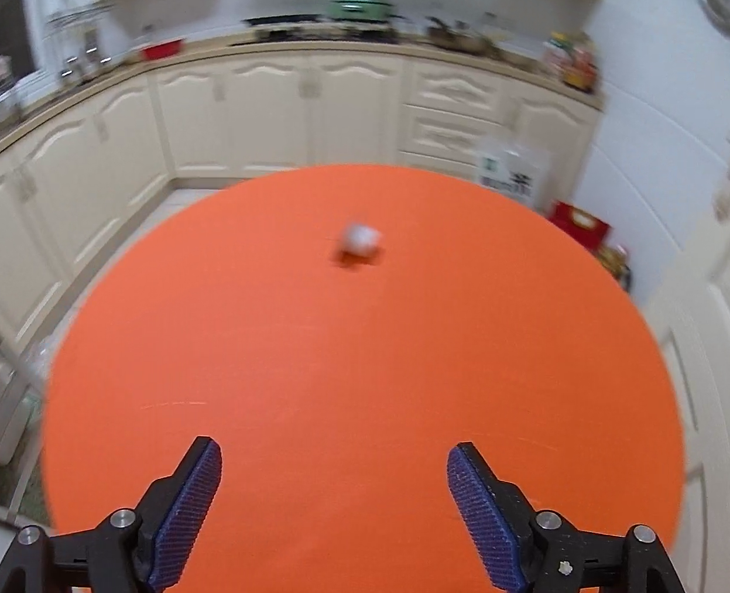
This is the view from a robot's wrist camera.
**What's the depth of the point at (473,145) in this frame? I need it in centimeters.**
140.0

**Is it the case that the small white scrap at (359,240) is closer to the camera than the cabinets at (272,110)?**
Yes

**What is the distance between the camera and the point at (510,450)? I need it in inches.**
7.2

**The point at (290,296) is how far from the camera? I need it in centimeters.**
25.8

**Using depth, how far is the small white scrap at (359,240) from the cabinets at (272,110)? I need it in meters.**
1.436

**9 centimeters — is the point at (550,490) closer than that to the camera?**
No

